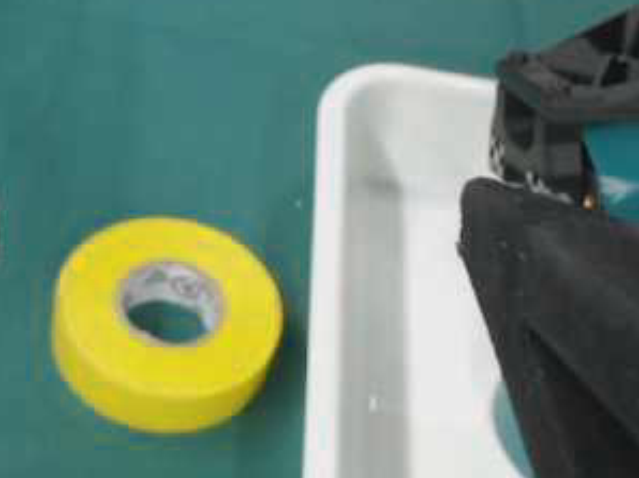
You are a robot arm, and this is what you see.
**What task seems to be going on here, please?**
Possibly moving items into or out of a bin

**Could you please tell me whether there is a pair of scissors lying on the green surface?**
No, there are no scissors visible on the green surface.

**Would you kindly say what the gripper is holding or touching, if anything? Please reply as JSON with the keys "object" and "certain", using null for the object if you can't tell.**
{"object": null, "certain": false}

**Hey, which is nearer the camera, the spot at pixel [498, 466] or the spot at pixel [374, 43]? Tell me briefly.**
The spot at pixel [498, 466], by the look of it.

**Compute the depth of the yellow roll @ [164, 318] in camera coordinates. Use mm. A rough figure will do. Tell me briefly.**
I'd estimate 457mm.

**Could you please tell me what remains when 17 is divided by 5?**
A remainder of 2

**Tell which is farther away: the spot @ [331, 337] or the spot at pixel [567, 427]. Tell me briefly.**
Farther: the spot @ [331, 337]

